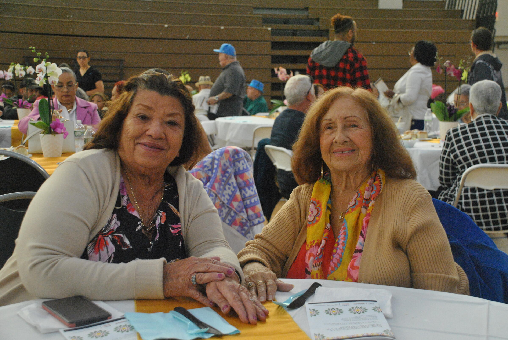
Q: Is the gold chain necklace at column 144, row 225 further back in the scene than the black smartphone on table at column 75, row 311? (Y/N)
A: Y.
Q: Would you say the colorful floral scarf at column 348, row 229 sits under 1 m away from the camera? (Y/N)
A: N.
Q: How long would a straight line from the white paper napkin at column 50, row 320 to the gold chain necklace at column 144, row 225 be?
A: 0.40 m.
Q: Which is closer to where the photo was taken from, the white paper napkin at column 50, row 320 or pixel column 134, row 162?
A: The white paper napkin at column 50, row 320.
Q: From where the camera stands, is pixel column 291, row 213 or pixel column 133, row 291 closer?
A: Pixel column 133, row 291.
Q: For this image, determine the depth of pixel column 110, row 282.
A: 1.42 m.
